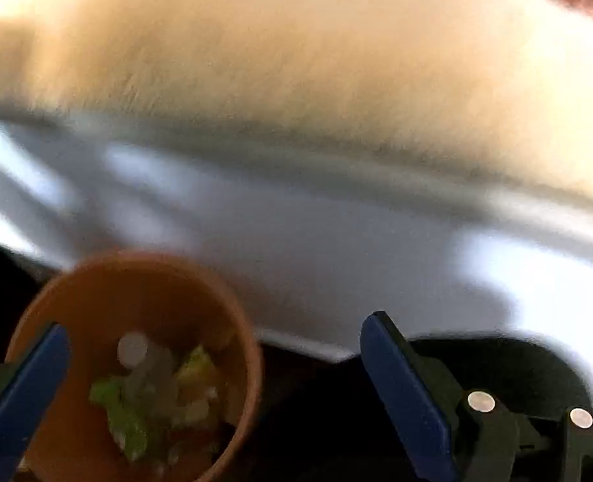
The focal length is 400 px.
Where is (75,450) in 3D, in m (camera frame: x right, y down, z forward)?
(-0.218, 0.227, 0.332)

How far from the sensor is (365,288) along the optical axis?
1.032ft

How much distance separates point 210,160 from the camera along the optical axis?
204 mm

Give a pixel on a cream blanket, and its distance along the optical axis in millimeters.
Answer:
(310, 43), 141 millimeters

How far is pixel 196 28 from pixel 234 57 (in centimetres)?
2.3

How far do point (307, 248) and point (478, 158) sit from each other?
0.518 feet

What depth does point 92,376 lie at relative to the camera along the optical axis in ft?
1.418

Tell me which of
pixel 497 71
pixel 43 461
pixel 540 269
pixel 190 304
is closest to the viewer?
pixel 497 71

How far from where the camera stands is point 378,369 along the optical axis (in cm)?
10.8

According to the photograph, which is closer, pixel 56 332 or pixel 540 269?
pixel 56 332

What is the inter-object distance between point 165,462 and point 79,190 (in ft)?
1.134

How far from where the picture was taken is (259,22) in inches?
5.66

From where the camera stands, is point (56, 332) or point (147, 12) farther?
point (147, 12)

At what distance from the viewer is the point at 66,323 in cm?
36.5

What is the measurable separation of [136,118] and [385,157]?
118mm

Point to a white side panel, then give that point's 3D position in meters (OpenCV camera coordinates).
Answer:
(277, 233), at (-0.013, -0.005, 0.281)

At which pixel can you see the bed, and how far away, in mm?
(255, 36), 144 mm

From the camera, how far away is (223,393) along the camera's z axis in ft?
1.623

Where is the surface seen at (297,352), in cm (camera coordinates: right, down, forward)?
(0.5, 14.5, 50.8)

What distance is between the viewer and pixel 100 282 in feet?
1.205
